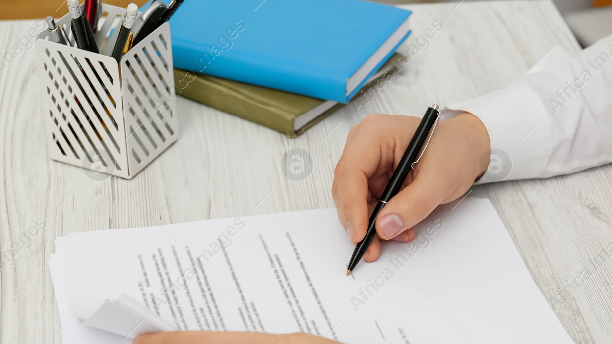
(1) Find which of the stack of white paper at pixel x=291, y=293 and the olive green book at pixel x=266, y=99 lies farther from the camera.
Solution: The olive green book
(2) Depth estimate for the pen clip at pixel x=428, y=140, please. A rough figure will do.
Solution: 62 cm
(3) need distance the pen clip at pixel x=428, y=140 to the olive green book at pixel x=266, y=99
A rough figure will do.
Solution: 13 cm
